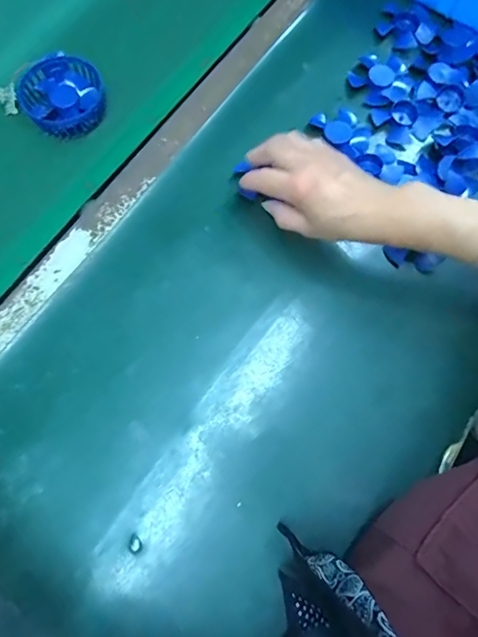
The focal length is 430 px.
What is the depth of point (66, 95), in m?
0.473
